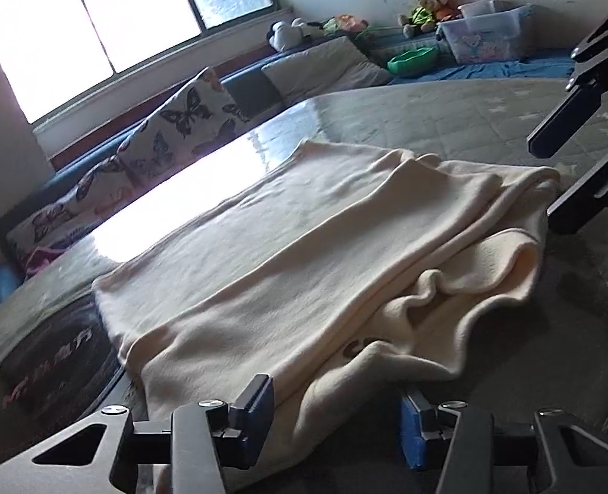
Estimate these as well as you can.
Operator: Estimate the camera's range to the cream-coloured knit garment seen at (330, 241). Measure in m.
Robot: 0.255 m.
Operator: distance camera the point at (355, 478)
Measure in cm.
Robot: 13.8 cm.
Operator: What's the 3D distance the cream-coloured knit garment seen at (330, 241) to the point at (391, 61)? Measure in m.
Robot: 2.151 m.
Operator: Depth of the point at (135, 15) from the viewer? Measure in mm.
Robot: 2506 mm.
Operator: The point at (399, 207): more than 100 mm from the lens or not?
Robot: Yes.
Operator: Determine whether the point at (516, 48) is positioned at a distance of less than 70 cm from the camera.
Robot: No.
